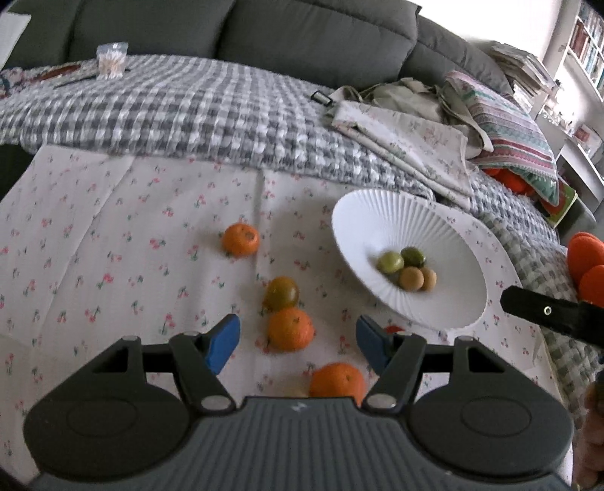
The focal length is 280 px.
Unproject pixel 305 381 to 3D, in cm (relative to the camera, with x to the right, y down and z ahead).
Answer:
(0.5, 10.3, 21.2)

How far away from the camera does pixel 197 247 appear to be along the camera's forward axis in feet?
0.897

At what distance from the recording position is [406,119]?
56.1 cm

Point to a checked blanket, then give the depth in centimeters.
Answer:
(188, 113), 36.3 centimeters

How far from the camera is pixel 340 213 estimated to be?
0.314 metres

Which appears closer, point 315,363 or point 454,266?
point 315,363

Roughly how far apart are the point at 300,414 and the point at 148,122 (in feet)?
1.410

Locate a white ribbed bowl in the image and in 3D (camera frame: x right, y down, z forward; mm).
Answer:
(453,302), at (180, 57, 290)

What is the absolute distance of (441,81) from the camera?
773mm

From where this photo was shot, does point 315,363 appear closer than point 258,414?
No

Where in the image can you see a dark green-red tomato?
(282,294)

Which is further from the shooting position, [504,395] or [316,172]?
[316,172]

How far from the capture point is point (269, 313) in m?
0.247

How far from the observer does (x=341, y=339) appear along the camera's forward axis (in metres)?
0.249

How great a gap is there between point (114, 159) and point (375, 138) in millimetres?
423

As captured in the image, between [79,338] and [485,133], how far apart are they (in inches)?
32.21

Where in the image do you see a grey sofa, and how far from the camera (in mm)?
(226, 34), 665 mm

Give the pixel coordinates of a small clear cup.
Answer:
[111, 60]

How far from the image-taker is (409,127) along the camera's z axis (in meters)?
0.557

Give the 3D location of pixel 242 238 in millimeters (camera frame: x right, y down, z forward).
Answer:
(-54, -15, 267)

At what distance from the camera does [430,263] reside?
1.134 feet

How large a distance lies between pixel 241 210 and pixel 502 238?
451mm
